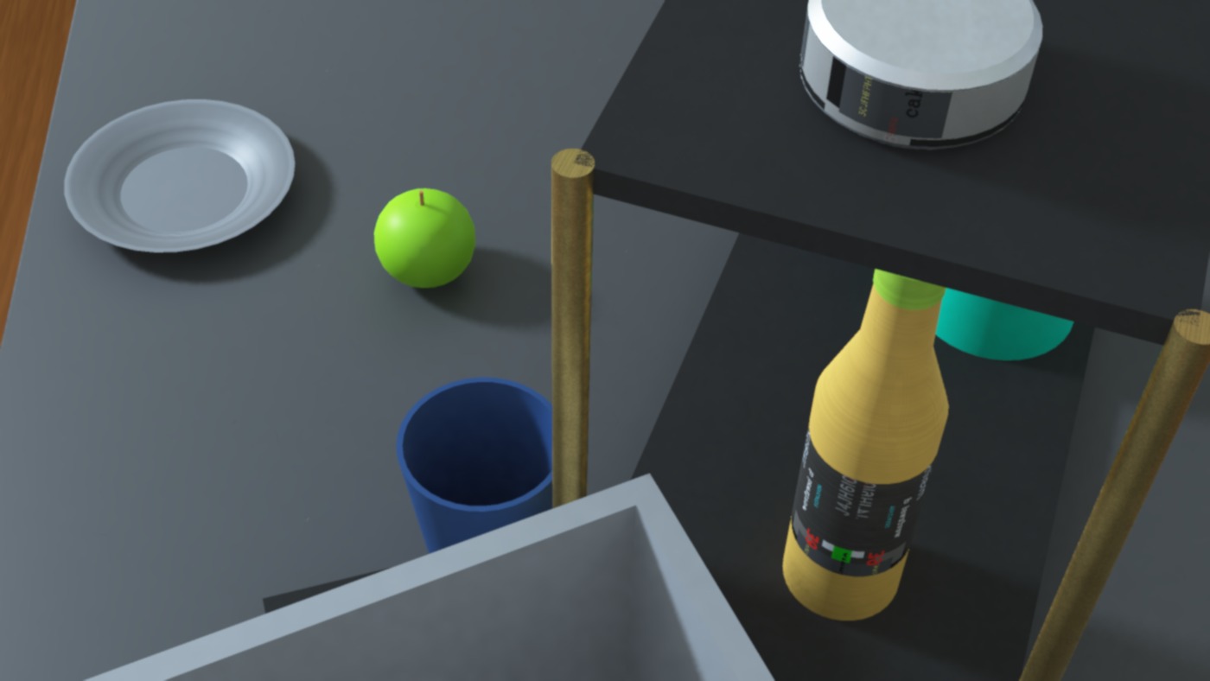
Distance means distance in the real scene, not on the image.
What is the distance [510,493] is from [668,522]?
0.200 m

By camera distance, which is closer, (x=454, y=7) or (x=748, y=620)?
(x=748, y=620)

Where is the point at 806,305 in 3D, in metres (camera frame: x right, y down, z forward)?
(0.120, -0.021, 0.943)

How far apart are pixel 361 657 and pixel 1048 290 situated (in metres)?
0.306

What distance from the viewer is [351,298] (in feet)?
3.136

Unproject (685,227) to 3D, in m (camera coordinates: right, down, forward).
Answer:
(0.051, -0.071, 1.003)

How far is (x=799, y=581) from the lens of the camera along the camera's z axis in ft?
2.608

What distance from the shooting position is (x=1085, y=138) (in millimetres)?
582

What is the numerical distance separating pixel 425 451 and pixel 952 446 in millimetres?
294

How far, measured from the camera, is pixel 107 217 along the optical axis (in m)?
0.982

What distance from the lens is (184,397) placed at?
902 mm

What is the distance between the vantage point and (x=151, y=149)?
103.2cm

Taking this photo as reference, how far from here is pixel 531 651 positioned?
0.697m

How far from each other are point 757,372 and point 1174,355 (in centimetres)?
39.6

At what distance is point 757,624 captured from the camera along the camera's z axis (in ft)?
2.612

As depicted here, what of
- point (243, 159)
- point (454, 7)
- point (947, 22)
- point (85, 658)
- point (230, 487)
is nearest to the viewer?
point (947, 22)

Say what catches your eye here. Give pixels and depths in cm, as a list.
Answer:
- cup [476, 458]: 81.5 cm
- can [920, 66]: 55.2 cm
